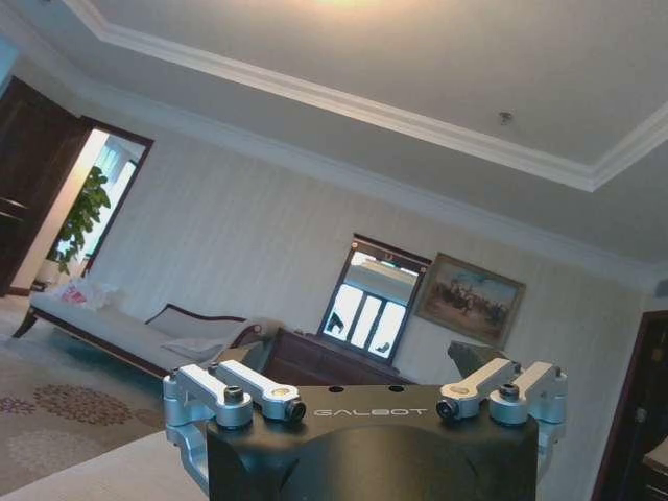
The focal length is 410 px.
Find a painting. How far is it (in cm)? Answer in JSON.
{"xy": [469, 297], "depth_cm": 357.2}
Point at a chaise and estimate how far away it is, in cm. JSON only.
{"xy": [135, 334], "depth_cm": 311.7}
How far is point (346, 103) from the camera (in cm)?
297.6
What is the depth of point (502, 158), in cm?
278.3
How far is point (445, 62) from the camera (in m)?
2.262
